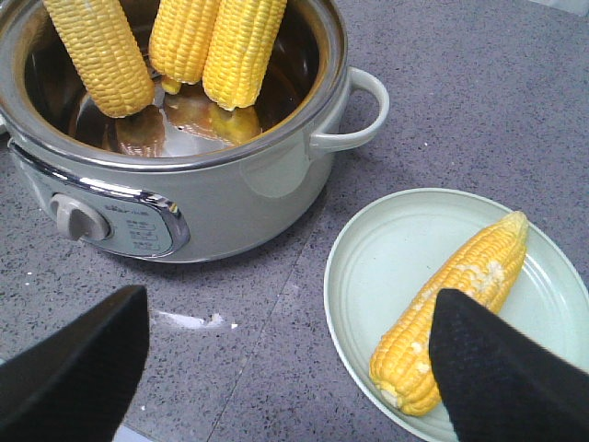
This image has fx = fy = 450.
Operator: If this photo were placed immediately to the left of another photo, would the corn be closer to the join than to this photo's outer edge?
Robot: No.
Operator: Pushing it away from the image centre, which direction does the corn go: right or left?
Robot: Left.
